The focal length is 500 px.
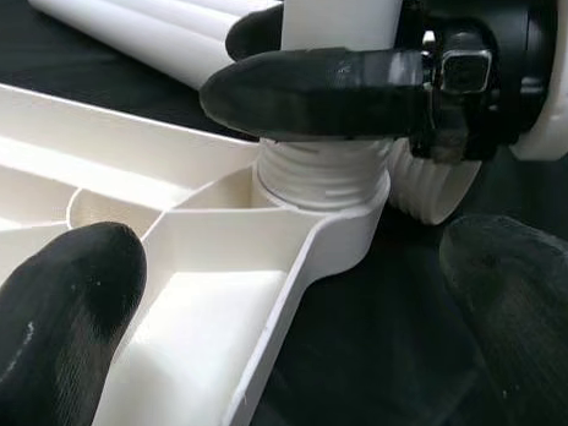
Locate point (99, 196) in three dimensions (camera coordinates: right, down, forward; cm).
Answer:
(-6.9, -0.6, 18.1)

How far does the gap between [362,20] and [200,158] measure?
0.300 ft

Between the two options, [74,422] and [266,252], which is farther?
[266,252]

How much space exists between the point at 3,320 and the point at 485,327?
0.242ft

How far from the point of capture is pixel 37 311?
0.200ft

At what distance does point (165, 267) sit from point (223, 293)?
22 millimetres

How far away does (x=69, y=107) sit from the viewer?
0.210 meters

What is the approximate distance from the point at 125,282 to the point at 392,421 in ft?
0.355

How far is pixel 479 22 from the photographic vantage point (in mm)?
137

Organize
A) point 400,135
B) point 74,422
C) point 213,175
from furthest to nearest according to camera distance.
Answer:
point 213,175 → point 400,135 → point 74,422

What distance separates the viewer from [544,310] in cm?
7.1

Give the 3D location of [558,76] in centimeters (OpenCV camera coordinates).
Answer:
(7.1, -3.6, 13.3)

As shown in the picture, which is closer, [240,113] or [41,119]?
[240,113]

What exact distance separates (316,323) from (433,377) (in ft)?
0.143

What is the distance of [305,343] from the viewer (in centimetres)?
17.7

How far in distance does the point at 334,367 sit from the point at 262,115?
0.288ft

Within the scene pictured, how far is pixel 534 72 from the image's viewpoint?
0.136 m

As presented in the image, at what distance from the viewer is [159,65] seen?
1.010ft

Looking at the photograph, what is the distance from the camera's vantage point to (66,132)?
0.708 feet

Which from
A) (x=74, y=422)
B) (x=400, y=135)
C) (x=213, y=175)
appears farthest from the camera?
(x=213, y=175)

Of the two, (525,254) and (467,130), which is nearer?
(525,254)

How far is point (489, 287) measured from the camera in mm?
83

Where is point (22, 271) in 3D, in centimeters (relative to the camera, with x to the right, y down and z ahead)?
(-3.8, 0.9, 7.0)
